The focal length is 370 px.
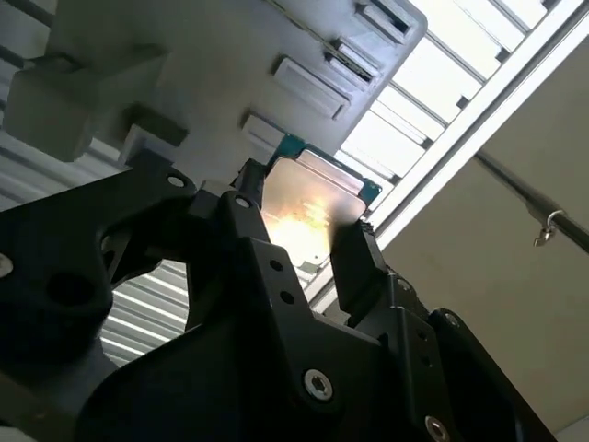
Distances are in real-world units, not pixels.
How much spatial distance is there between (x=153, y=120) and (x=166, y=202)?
194 mm

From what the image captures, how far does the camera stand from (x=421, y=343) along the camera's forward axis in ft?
0.29

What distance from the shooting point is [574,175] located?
123.0 cm

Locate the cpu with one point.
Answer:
(308, 205)

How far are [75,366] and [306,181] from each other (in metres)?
0.09

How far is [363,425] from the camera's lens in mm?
66

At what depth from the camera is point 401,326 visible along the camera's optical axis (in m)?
0.09

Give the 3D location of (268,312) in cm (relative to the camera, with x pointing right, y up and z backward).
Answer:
(-0.5, -1.8, -7.2)

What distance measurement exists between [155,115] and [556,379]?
90.09 inches

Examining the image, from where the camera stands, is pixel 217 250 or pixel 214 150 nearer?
pixel 217 250

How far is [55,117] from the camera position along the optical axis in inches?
5.61

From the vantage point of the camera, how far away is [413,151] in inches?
12.06

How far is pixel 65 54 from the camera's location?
0.26m

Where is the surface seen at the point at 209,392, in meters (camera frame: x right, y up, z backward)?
(-0.014, -0.029, -0.062)

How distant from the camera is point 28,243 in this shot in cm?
6.5

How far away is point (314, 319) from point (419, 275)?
1.47m

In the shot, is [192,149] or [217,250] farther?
[192,149]

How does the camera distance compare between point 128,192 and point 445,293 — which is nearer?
point 128,192
